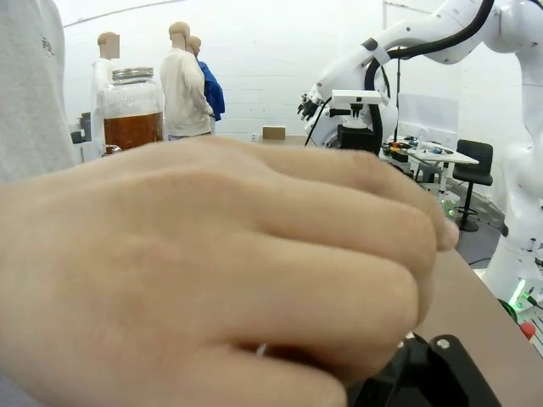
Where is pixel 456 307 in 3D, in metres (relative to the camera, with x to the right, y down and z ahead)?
(0.313, 0.153, 0.465)

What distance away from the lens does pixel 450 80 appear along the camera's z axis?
356.4 centimetres

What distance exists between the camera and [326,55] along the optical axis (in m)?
3.583

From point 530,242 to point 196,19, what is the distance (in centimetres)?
410.4

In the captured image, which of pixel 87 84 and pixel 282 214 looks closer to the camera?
pixel 282 214

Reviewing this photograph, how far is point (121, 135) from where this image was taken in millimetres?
625

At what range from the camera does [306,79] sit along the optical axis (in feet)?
12.172

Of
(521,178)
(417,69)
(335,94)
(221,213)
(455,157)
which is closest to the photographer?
(221,213)

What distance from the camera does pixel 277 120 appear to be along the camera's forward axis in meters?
3.922

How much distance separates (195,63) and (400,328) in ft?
7.136

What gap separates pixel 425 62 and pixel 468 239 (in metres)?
2.469

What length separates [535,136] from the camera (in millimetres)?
464

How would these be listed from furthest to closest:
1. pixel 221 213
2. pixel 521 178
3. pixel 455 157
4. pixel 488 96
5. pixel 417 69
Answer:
1. pixel 417 69
2. pixel 488 96
3. pixel 455 157
4. pixel 521 178
5. pixel 221 213

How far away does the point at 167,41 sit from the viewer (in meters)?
3.272

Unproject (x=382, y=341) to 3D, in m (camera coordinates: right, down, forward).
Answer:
(0.027, 0.032, 0.073)

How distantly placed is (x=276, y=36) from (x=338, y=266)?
4127mm

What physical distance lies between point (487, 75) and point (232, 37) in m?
3.330

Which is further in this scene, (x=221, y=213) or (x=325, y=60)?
(x=325, y=60)

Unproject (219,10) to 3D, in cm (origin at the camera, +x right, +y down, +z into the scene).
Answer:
(-76.4, -269.3, 322.5)

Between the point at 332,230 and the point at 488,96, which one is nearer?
the point at 332,230

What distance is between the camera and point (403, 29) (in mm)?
465

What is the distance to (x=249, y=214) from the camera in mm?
75

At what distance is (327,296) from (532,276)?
81.6 cm
